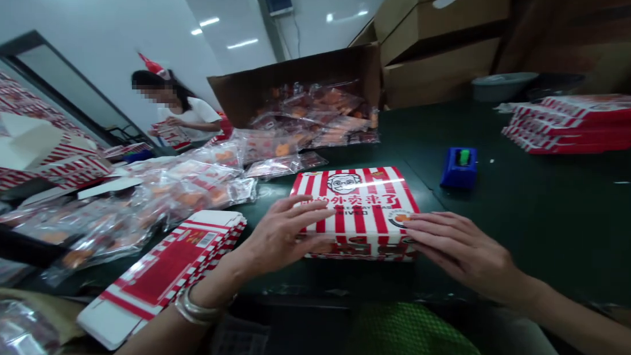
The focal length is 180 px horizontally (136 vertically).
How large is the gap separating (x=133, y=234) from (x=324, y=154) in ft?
2.435

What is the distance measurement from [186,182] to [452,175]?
75.2cm

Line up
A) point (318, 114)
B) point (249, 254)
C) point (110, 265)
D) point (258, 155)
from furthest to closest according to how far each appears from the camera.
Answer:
point (318, 114), point (258, 155), point (110, 265), point (249, 254)

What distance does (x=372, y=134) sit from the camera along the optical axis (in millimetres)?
811

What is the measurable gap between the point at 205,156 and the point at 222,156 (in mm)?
109

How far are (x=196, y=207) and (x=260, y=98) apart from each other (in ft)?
2.648

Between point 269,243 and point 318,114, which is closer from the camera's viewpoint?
point 269,243

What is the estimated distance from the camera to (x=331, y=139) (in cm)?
80.0

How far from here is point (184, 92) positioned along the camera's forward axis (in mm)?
1195

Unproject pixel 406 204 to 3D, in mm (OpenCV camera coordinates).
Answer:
(135, 55, 280)

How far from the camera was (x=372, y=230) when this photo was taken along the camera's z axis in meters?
0.252

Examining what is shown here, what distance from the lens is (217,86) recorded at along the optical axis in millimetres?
703

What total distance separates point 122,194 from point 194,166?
378 mm

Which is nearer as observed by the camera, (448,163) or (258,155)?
(448,163)

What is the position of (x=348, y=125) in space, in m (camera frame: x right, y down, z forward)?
(0.135, -0.289, 0.773)

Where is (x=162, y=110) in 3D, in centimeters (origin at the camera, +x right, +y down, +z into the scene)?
(-107.7, -62.6, 120.9)

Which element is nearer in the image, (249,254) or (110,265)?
(249,254)

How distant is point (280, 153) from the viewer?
2.360 ft

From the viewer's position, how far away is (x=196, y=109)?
4.052 ft

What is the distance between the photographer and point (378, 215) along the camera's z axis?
0.270 m

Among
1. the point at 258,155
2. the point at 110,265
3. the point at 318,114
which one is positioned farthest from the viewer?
the point at 318,114

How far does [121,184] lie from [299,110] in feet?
3.085

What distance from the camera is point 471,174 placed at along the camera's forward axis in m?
0.435
